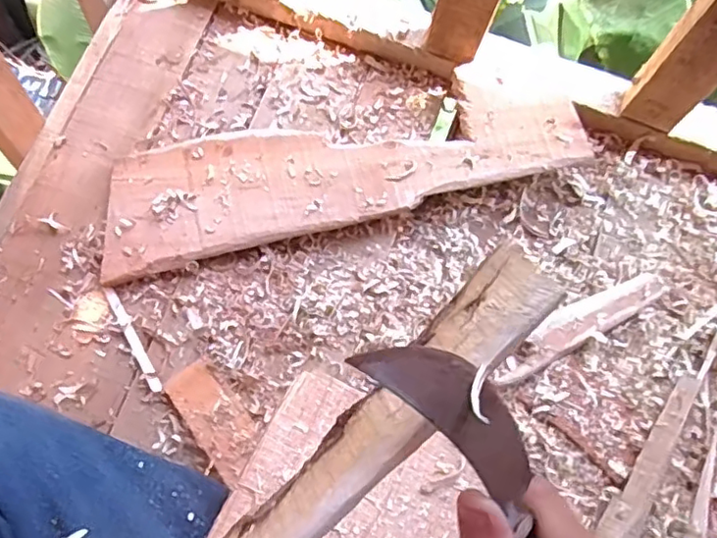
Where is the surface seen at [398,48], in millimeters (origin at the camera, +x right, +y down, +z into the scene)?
(40, -223, 623)

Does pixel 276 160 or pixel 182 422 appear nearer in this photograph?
pixel 182 422

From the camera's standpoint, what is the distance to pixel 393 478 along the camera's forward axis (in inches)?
14.45

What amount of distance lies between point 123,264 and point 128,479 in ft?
0.823

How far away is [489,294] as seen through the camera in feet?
0.693

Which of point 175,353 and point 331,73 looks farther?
point 331,73

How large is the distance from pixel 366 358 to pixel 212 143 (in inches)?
18.11

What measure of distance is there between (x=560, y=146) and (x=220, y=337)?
1.197ft

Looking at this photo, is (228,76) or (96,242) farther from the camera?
(228,76)

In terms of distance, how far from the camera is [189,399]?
520 millimetres

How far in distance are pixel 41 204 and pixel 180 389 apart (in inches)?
9.18

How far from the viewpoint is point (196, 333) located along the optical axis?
1.793 feet

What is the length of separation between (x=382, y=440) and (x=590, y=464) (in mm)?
395

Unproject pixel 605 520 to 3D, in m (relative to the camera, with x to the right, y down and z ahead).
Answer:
(0.200, 0.205, 0.515)

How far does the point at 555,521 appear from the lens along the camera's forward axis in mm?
236

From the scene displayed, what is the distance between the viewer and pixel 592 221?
0.616 m

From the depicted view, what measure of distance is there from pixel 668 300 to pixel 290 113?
404 mm

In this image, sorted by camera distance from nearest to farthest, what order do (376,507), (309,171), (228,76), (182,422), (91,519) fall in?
(91,519) < (376,507) < (182,422) < (309,171) < (228,76)

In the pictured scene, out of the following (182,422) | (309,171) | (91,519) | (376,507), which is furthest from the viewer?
(309,171)

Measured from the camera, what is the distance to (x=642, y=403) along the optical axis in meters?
0.551

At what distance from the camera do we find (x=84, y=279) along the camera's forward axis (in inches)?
21.84

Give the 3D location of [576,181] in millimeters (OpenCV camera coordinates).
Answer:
(216, -88, 628)

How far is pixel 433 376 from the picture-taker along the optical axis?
0.619ft
